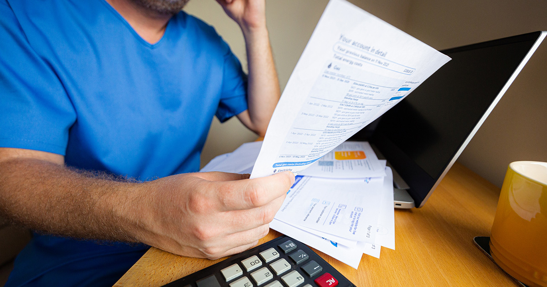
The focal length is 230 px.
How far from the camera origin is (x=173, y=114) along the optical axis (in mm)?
666

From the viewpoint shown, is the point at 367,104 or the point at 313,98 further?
the point at 367,104

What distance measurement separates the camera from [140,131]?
1.96 feet

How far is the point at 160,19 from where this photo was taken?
66 centimetres

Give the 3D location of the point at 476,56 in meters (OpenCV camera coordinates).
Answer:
(0.38, -0.16, 0.44)

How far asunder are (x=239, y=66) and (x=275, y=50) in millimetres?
480

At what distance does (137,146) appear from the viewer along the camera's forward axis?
1.96 feet

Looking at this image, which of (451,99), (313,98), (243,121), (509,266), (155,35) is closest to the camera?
(313,98)

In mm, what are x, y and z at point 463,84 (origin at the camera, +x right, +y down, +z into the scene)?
(357, -111, 437)

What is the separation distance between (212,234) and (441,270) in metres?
0.30

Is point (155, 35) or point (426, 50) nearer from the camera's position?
point (426, 50)

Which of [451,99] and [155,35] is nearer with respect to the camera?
[451,99]

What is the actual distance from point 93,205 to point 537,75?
0.84 m

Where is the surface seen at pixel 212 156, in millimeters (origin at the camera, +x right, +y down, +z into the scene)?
(-380, 81, 1446)

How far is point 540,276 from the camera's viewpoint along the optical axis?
0.87ft

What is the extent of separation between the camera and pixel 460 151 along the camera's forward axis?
14.7 inches

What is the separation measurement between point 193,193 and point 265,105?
58cm

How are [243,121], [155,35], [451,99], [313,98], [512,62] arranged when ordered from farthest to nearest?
[243,121] → [155,35] → [451,99] → [512,62] → [313,98]

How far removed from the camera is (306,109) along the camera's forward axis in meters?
0.25

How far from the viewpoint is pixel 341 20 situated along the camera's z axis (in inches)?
7.9

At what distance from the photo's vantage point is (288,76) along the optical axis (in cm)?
129

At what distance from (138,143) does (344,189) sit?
20.1 inches

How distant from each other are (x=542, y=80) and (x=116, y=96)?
927 millimetres
